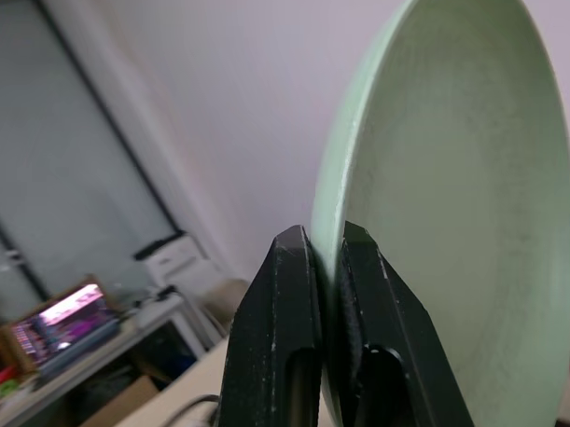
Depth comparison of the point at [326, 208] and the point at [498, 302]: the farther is the point at [498, 302].
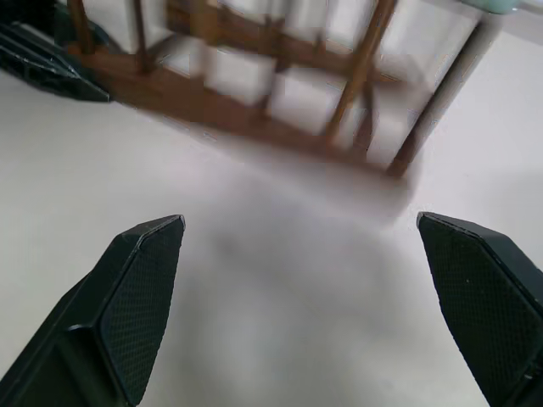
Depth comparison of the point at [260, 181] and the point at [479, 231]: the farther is the point at [260, 181].
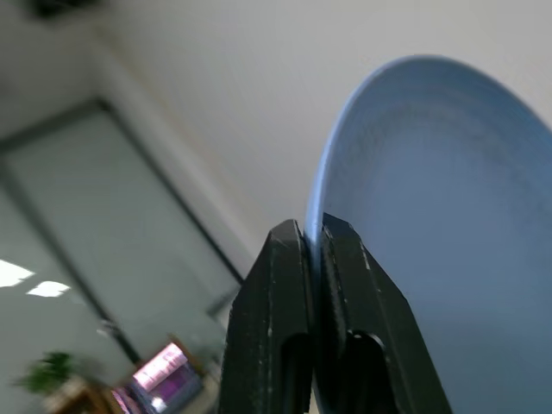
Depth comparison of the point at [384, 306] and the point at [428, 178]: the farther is the point at [428, 178].
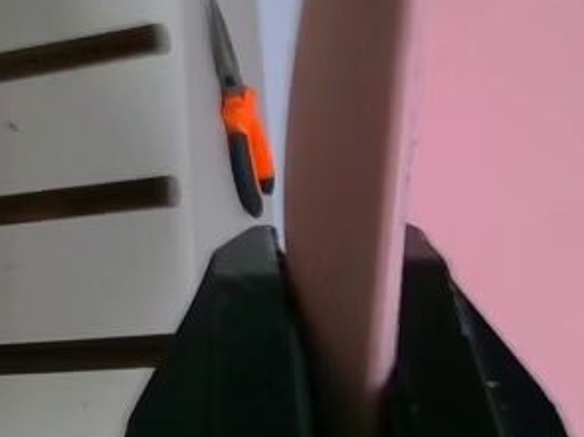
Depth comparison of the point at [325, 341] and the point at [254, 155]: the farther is the point at [254, 155].
